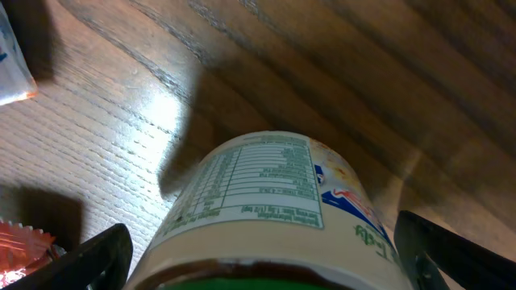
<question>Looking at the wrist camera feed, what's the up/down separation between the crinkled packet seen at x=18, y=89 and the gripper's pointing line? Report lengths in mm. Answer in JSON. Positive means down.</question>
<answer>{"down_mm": -52}</answer>
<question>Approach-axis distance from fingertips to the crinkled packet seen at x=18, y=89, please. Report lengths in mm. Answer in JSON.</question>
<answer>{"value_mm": 15}</answer>
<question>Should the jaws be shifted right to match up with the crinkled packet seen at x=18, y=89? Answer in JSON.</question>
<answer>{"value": false}</answer>
